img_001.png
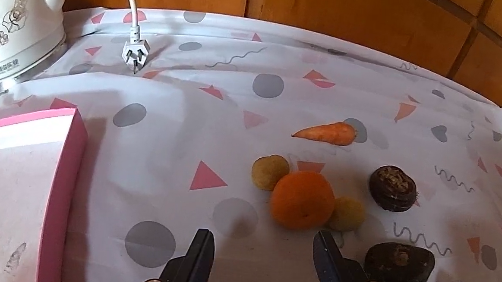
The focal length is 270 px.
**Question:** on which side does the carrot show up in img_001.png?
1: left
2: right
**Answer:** 2

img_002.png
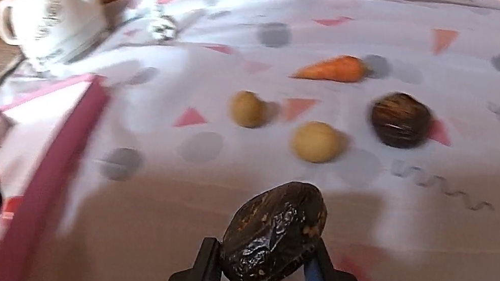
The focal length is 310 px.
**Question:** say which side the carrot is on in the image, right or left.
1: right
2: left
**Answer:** 1

